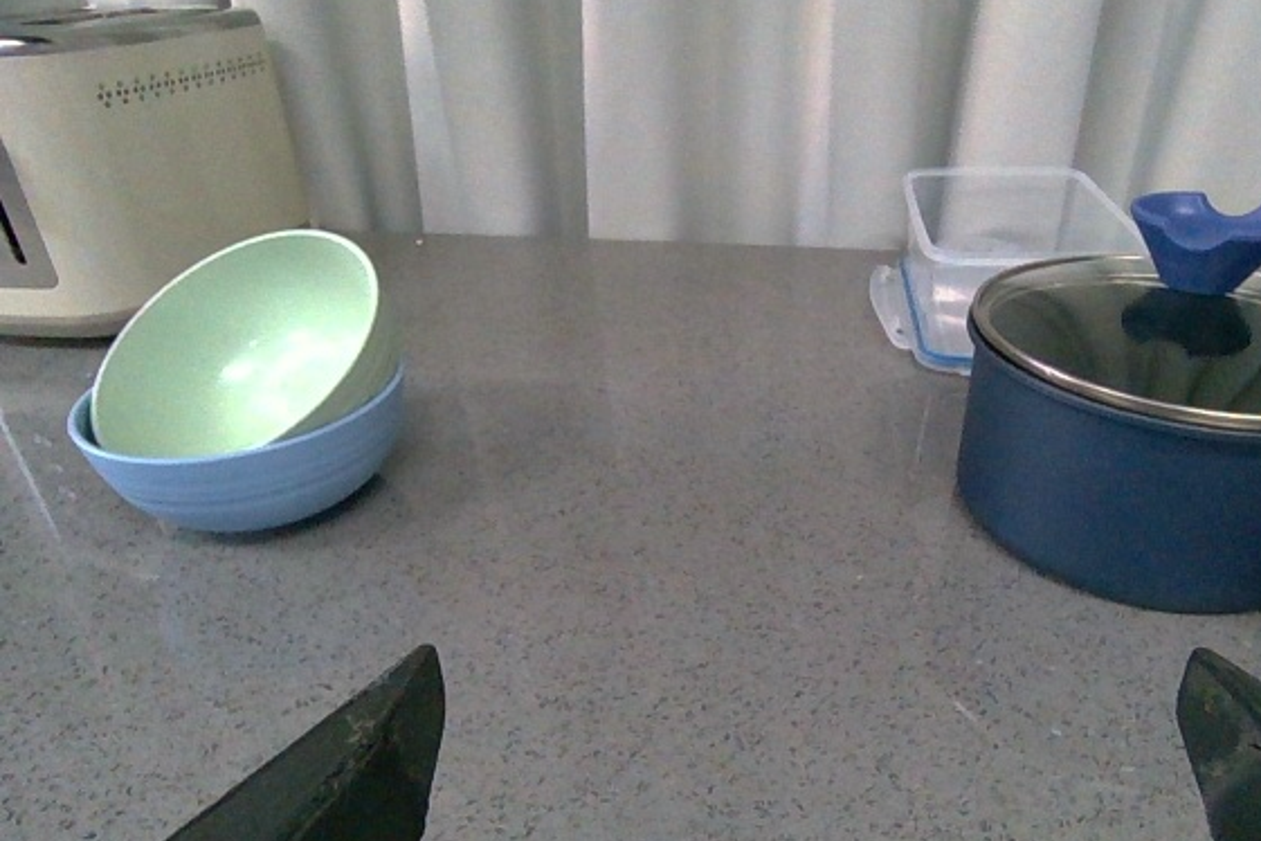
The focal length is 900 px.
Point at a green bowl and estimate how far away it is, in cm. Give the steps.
Location: (273, 340)
Opposite edges: (94, 397), (384, 300)
Apparent size = √((384 − 94)² + (397 − 300)²) = 306 px
Real size ≈ 13.5 cm
Distance = focal length × real size / apparent size = 900 × 13.5 / 306 = 39.7 cm
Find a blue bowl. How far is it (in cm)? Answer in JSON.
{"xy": [282, 482], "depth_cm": 35.7}
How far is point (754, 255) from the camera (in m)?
0.738
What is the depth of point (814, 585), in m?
0.363
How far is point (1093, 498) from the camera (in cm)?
33.5
